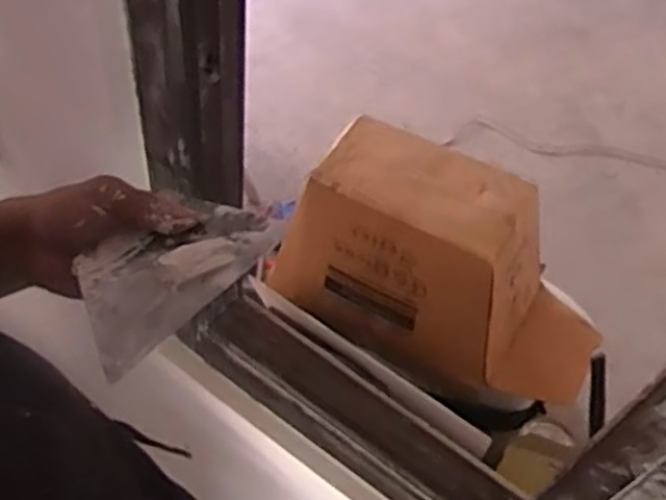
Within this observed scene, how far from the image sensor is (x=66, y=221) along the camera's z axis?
490 mm

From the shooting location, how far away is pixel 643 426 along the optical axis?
0.69m

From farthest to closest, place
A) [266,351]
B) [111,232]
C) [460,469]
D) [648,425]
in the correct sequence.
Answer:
1. [266,351]
2. [460,469]
3. [648,425]
4. [111,232]

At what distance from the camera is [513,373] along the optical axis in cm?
249.9

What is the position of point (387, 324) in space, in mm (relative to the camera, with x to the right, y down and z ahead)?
(158, 215, 2221)

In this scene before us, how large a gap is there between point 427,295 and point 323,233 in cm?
33.9

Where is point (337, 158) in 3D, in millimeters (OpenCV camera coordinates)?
(13, -257, 2159)

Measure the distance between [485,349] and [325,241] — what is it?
53.6cm

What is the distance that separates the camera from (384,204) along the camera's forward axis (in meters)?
2.10

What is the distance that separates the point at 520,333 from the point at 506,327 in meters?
0.28

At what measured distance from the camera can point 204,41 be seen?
28.56 inches

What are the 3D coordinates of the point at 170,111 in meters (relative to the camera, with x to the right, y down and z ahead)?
(-0.169, -0.143, 0.789)

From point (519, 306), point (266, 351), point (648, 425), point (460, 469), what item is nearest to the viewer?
point (648, 425)

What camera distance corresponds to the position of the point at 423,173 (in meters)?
2.13

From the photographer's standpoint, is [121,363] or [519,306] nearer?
[121,363]

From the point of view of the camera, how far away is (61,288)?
51.2 cm

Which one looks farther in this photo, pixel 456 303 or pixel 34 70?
pixel 456 303

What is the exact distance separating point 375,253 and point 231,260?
1.66m

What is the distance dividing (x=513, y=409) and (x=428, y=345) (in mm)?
623

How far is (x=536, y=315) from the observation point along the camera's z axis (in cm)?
253.4

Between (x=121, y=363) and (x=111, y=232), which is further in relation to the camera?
(x=111, y=232)

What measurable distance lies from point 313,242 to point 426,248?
1.107 ft

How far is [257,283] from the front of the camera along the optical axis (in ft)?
7.83
